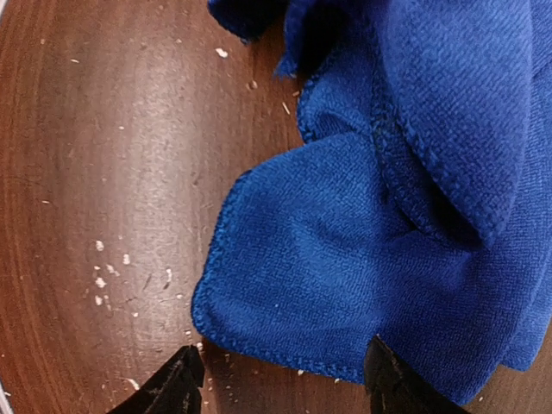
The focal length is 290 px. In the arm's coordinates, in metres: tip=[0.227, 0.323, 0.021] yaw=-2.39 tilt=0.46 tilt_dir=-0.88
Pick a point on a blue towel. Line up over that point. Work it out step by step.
Blue towel: at (401, 228)
Spot straight below the gripper: (284, 358)
Gap right in the image ≈ 0.039 m
Gap up in the image ≈ 0.046 m
Image right, in the arm's axes = (cos(yaw), sin(yaw)) = (cos(-2.39), sin(-2.39)) = (-0.731, -0.683)
Image up, in the arm's axes = (-sin(yaw), cos(yaw)) = (0.683, -0.731)
Move = gap right · image right + gap up · image up = 0.039 · (-0.731, -0.683) + 0.046 · (0.683, -0.731) = (0.003, -0.060) m
Goal = tip + move = (0.227, 0.323) + (0.003, -0.060) = (0.230, 0.263) m
Distance to move = √(0.003² + (-0.060)²) = 0.060 m
Lined up already (within 0.02 m)? 0.060 ≥ 0.02, so no
